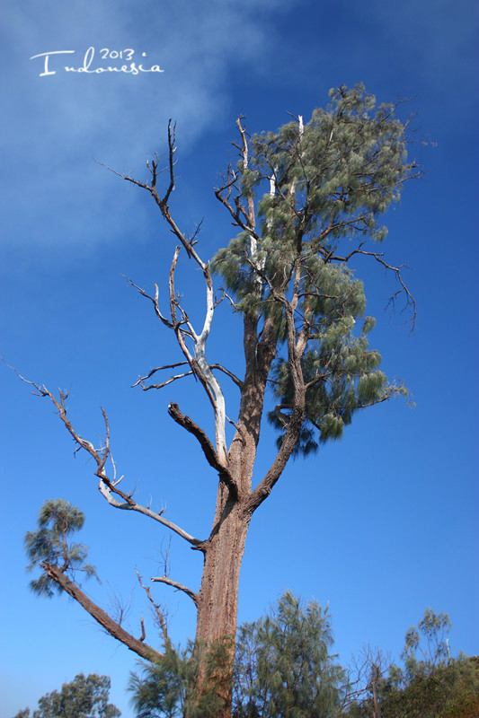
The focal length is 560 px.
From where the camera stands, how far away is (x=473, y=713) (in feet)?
25.9

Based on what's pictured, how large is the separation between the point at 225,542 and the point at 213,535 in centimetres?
24

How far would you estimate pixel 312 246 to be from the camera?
864cm

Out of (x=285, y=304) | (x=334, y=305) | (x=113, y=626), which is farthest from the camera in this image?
(x=334, y=305)

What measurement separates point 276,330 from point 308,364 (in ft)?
2.28

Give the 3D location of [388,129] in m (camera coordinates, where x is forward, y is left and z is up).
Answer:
(9.82, -2.61, 4.02)

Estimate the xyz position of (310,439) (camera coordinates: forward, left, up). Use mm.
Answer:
(8250, -1044, -1183)

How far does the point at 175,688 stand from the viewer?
4.70m

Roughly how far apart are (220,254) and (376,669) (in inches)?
249

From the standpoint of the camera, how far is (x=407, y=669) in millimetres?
8125

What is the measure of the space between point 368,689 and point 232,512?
10.3 ft

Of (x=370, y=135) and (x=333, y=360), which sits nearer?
(x=333, y=360)

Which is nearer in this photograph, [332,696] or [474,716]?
[332,696]

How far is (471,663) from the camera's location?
8.59m

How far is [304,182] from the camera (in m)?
9.10

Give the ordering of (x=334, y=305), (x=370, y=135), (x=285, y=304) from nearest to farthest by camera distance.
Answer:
(x=285, y=304)
(x=334, y=305)
(x=370, y=135)

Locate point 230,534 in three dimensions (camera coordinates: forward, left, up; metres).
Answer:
(6.10, 0.10, -1.91)

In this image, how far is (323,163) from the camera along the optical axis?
356 inches

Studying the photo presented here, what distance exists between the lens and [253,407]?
737 centimetres

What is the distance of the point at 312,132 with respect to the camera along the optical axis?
30.7ft

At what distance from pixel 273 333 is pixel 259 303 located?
494 mm

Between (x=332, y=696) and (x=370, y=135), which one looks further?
(x=370, y=135)

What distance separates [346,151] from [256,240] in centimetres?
234
